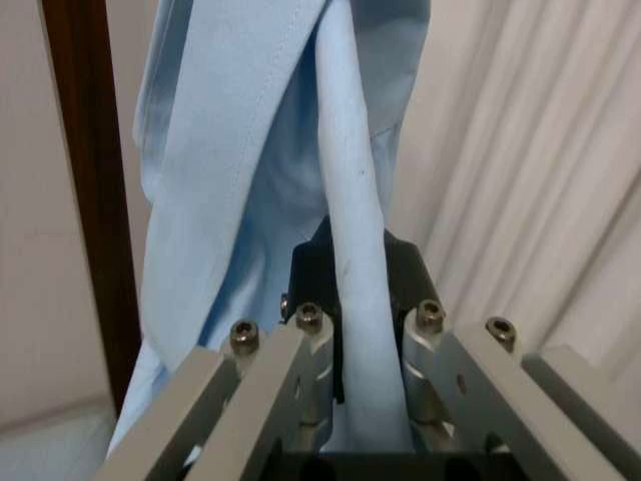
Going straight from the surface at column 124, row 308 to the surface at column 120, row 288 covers 3 centimeters.
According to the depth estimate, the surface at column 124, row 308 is 44 centimeters from the camera.
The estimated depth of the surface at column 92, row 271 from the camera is 40 centimeters.
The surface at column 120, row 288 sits 43 centimeters from the camera.
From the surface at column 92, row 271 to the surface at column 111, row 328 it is 8 centimeters.
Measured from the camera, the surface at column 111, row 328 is 44 centimeters away.
